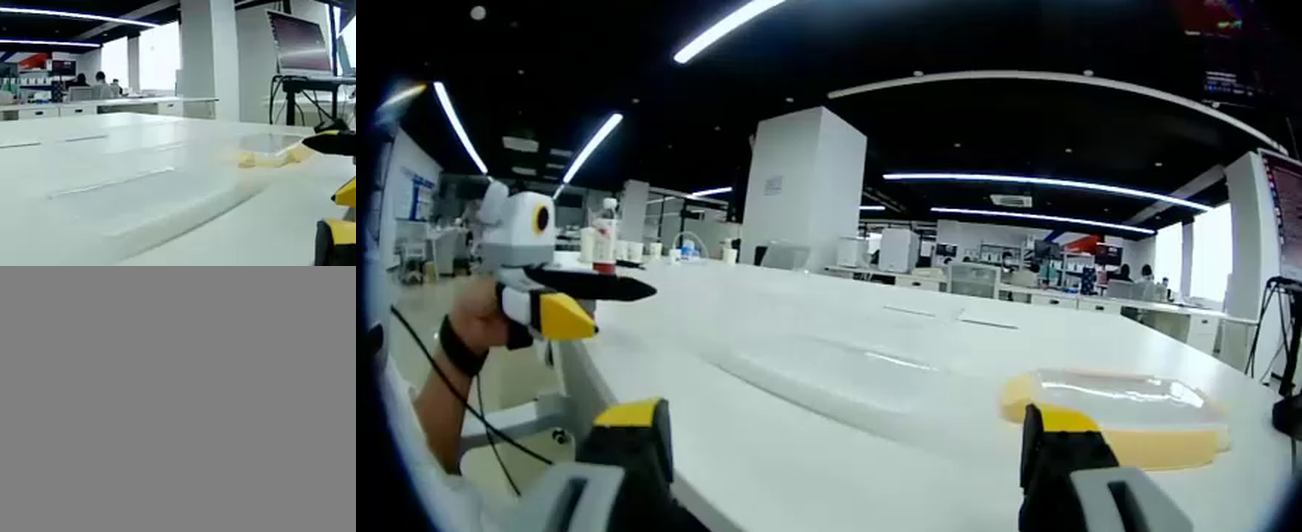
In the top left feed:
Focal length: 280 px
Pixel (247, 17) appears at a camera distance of 4.40 m.
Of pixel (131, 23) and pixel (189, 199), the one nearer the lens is pixel (189, 199).
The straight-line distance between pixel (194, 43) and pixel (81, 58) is 2.47 m.
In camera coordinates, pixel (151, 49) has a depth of 5.20 m.
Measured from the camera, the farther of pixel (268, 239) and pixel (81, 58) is pixel (81, 58).
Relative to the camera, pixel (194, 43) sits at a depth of 4.34 m.
